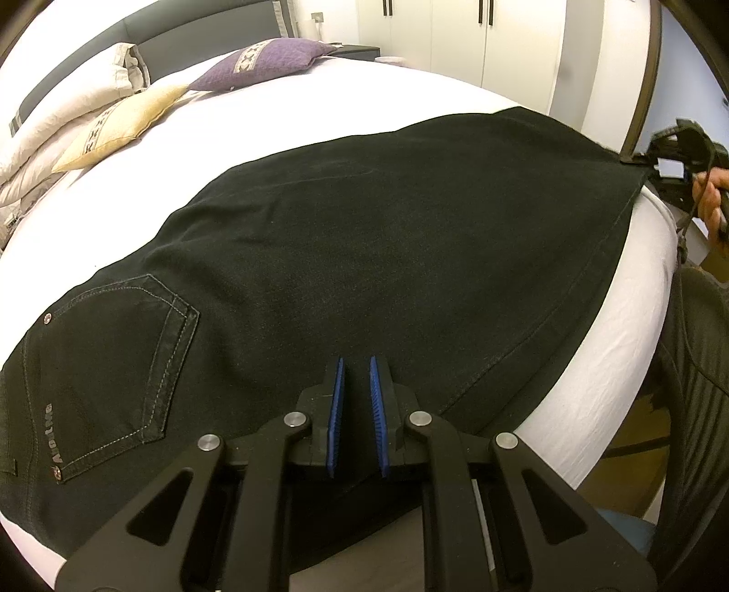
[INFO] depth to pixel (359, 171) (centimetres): 19.9
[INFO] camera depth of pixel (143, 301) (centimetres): 15.2
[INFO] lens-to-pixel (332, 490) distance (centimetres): 9.3
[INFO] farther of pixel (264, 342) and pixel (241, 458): pixel (264, 342)
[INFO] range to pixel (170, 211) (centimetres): 23.6
